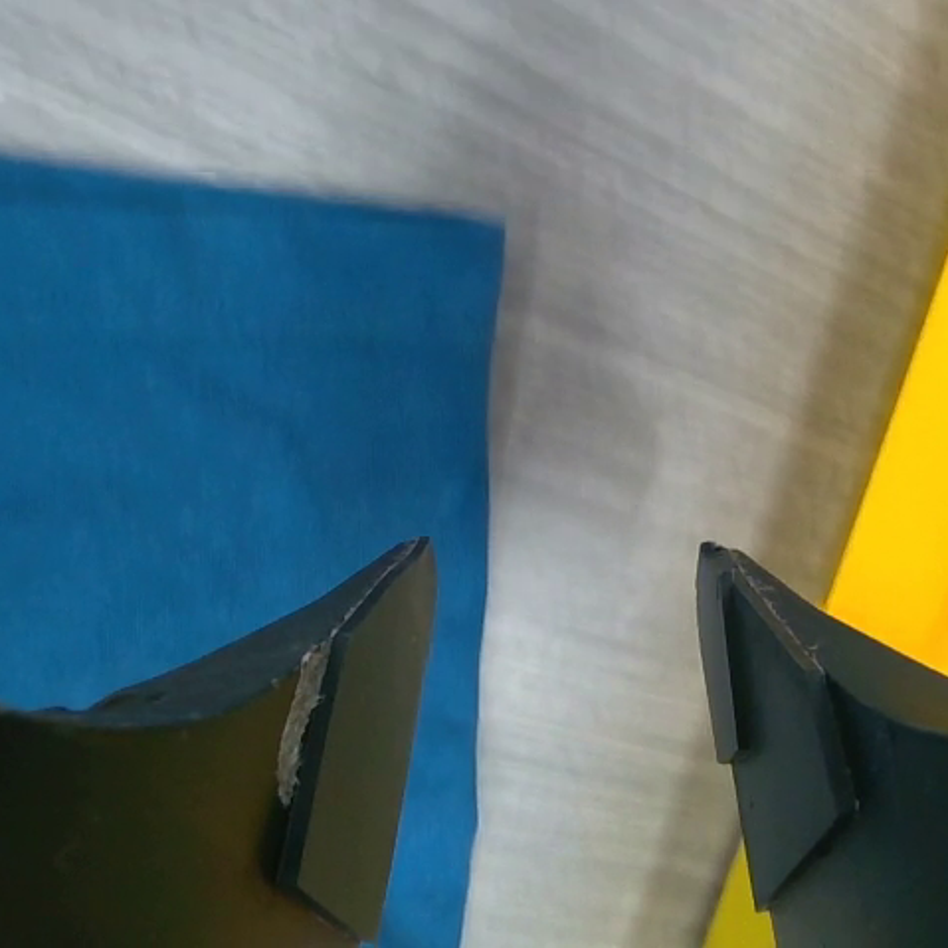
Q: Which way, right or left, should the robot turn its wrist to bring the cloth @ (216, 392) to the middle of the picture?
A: left
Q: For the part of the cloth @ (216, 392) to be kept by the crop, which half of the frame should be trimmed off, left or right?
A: right
